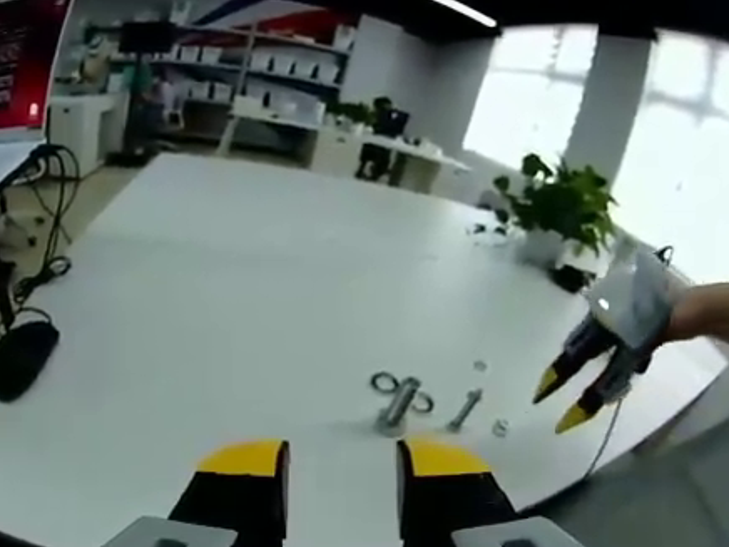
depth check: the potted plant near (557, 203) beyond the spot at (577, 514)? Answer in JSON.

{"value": true}

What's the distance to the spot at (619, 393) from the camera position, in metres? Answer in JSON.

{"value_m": 0.272}

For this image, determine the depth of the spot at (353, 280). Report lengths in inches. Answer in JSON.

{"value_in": 23.9}

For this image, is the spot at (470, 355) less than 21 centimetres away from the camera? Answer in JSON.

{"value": false}

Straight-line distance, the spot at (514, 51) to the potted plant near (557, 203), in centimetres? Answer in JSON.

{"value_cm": 391.3}

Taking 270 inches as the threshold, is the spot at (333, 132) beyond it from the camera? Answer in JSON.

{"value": false}

